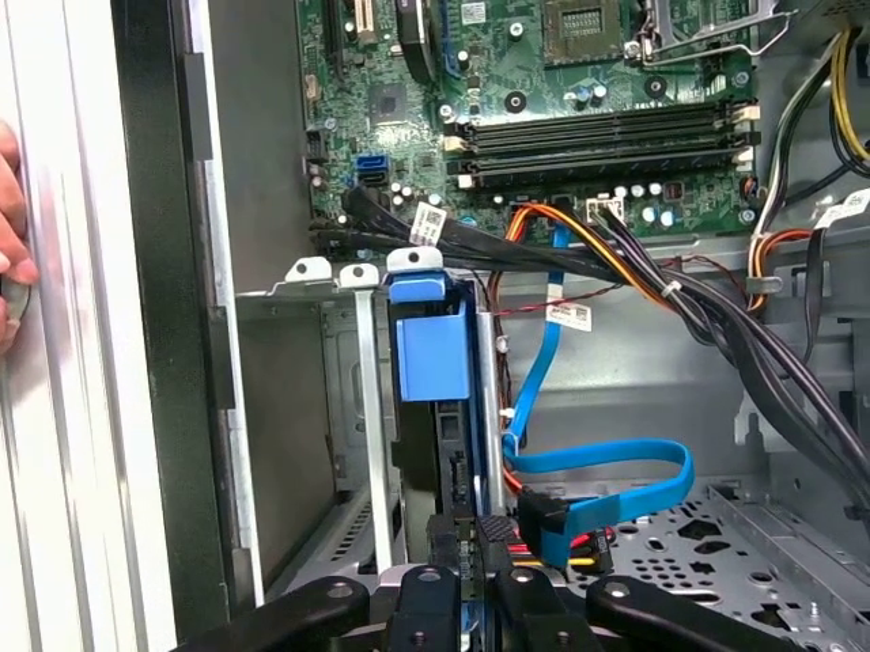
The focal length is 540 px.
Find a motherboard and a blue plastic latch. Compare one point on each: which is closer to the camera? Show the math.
Motherboard: pixel (476, 109), depth ≈ 30.1 cm
Blue plastic latch: pixel (432, 342), depth ≈ 17.0 cm
Depths: 17.0 < 30.1
Closer: blue plastic latch
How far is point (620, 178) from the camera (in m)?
0.291
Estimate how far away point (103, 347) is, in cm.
35.6
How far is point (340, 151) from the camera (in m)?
0.312
